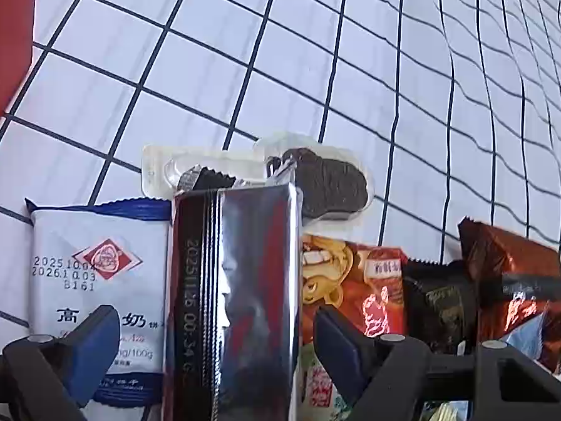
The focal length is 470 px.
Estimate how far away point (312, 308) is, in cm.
17.6
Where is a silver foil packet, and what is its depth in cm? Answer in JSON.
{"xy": [231, 352], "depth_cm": 14.7}
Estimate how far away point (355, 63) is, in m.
0.264
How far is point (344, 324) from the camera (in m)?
0.124
